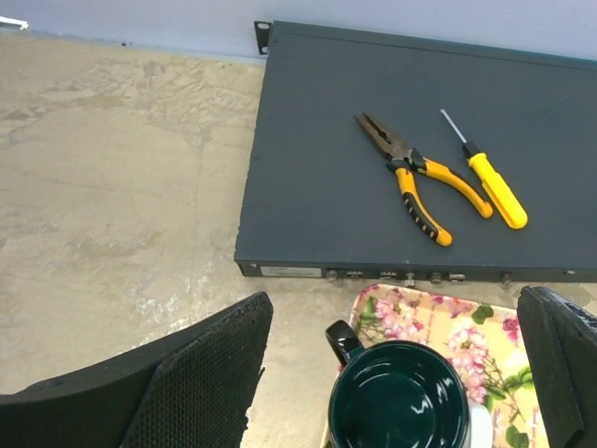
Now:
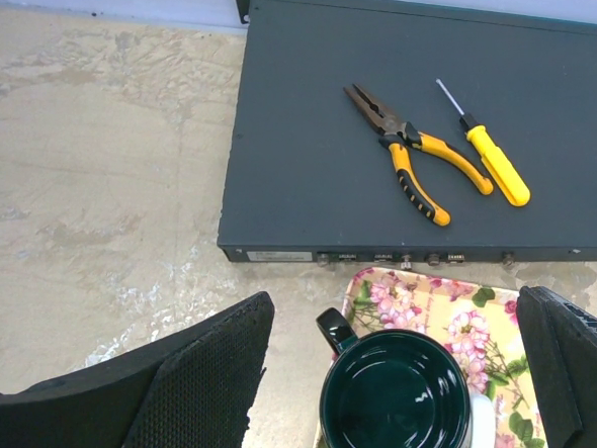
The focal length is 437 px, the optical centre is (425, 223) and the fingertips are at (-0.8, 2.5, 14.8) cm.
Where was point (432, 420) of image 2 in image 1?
[432, 430]
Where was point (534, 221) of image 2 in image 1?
[532, 244]
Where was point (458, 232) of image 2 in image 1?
[460, 252]
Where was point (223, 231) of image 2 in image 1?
[239, 246]
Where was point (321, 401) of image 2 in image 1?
[329, 411]
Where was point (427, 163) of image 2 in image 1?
[431, 187]
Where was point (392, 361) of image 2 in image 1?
[394, 373]
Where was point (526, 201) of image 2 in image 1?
[524, 225]
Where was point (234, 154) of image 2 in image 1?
[251, 175]
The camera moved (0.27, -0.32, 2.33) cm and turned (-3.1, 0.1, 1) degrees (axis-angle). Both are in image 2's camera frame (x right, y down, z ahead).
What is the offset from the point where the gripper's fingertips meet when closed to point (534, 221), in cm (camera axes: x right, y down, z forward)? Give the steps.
Same point in image 1: (532, 244)
Lens distortion: small
With the camera's turn undone = (532, 244) rotated by (3.1, -0.1, -1) degrees = (531, 218)
Shift in x = 531 − 534 = -3 px, too small to triangulate
Estimated depth ≈ 38.0 cm
Right of the camera = (x − centre x) × depth ÷ focal length = (534 − 425) × 38.0 ÷ 437 = 9.5 cm
Down from the camera = (y − centre y) × depth ÷ focal length = (221 − 223) × 38.0 ÷ 437 = -0.2 cm
From the fingertips = (right, down, depth) − fingertips = (9.5, -0.2, 38.0) − (-0.8, 2.5, 14.8) = (10.3, -2.7, 23.2) cm
Is that point where the fingertips would close? no
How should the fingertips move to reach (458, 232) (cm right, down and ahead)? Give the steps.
Same point in image 1: (460, 252)
Lens distortion: small
With the camera's turn undone = (460, 252) rotated by (3.1, -0.1, -1) degrees = (459, 228)
Shift in y = 228 − 232 = -4 px, too small to triangulate
Estimated depth ≈ 36.1 cm
Right of the camera = (x − centre x) × depth ÷ focal length = (458 − 425) × 36.1 ÷ 437 = 2.7 cm
Down from the camera = (y − centre y) × depth ÷ focal length = (232 − 223) × 36.1 ÷ 437 = 0.7 cm
From the fingertips = (right, down, depth) − fingertips = (2.7, 0.7, 36.1) − (-0.8, 2.5, 14.8) = (3.5, -1.8, 21.3) cm
Is that point where the fingertips would close? no
